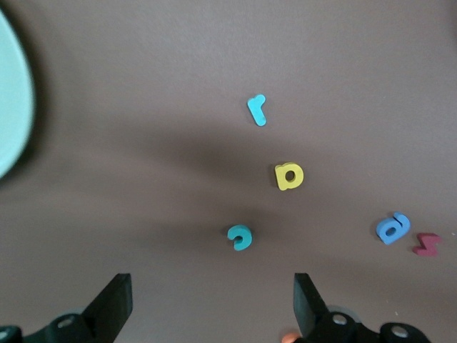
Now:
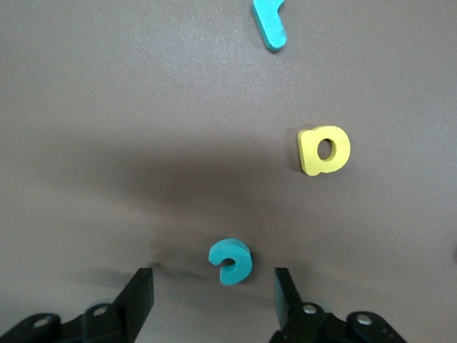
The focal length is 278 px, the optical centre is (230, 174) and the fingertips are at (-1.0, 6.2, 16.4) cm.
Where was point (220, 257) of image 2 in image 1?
[234, 235]
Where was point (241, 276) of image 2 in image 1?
[246, 245]
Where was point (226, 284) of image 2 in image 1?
[237, 249]
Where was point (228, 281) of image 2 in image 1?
[239, 248]
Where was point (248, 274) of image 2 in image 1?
[250, 243]
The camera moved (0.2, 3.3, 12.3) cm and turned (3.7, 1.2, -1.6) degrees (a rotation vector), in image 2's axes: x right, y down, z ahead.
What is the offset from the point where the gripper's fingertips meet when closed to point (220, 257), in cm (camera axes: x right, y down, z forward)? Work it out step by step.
Match in image 1: (234, 235)
Lens distortion: small
With the camera's turn undone = (234, 235) rotated by (-3.7, -1.2, 1.6) degrees = (226, 254)
Disparity in x = 226 - 220 = 6 px, too small to triangulate
Estimated depth ≈ 15.2 cm
Right of the camera = (x - centre x) × depth / focal length = (220 - 230) × 15.2 / 278 = -0.5 cm
Down from the camera = (y - centre y) × depth / focal length = (257 - 174) × 15.2 / 278 = 4.5 cm
From the fingertips = (right, down, depth) - fingertips = (-0.5, 4.5, 15.2) - (-1.0, 6.2, 16.4) = (0.5, -1.7, -1.2) cm
Is that point where the fingertips would close? maybe
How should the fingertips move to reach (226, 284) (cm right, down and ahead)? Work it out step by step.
Match in image 1: (237, 249)
Lens distortion: small, but the parallax is too slight for a reliable depth
Estimated depth ≈ 15.6 cm
Right of the camera = (x - centre x) × depth / focal length = (226 - 230) × 15.6 / 278 = -0.2 cm
Down from the camera = (y - centre y) × depth / focal length = (284 - 174) × 15.6 / 278 = 6.2 cm
From the fingertips = (right, down, depth) - fingertips = (-0.2, 6.2, 15.6) - (-1.0, 6.2, 16.4) = (0.8, 0.0, -0.8) cm
Is that point where the fingertips would close? yes
